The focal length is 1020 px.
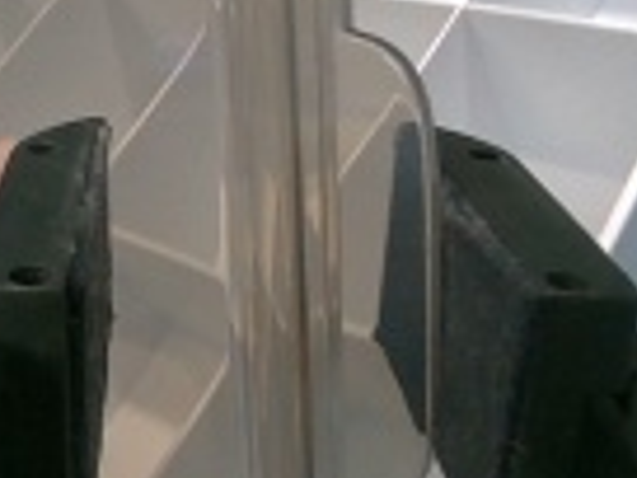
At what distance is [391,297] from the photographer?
94 mm

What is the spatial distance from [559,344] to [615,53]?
0.511ft

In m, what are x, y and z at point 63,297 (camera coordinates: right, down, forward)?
(-0.019, 0.004, 0.075)

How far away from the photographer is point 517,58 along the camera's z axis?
9.18 inches

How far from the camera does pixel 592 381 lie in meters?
0.079

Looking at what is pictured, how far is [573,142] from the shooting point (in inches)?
9.71

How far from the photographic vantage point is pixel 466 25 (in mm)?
232

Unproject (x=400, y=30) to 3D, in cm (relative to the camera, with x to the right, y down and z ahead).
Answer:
(1.9, -5.0, 24.5)

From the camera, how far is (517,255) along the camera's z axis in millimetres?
82

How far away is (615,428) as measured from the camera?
7.5 cm

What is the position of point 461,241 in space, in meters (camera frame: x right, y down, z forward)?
(0.012, 0.000, 0.089)

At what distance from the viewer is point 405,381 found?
3.76 inches

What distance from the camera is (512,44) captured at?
231 millimetres
